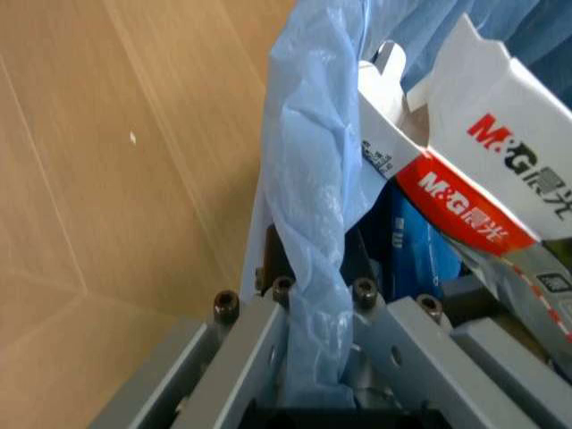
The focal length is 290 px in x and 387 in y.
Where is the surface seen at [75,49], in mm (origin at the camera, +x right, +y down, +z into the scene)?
(-307, -185, 422)

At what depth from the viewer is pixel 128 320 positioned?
1.183 feet

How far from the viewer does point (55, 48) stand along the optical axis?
421 mm

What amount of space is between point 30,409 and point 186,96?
1.100ft

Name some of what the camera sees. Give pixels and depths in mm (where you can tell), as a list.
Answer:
- blue bag (308,189)
- red-and-white wrapper (464,192): 129 mm

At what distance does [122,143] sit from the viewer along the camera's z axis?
15.76 inches

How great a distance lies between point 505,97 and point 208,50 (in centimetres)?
41.3

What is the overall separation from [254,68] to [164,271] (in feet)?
0.83

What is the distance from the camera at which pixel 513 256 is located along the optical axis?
5.21 inches

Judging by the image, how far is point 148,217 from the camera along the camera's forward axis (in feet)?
1.27

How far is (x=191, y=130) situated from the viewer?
1.344ft

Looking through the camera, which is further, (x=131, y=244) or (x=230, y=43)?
(x=230, y=43)

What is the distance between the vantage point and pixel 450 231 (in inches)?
5.73

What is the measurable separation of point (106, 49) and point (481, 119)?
0.49 m

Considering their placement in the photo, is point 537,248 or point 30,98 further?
point 30,98

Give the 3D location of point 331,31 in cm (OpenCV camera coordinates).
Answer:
(1.8, -5.2, 10.9)

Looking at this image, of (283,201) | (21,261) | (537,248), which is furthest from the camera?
(21,261)

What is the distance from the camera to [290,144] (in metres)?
0.10
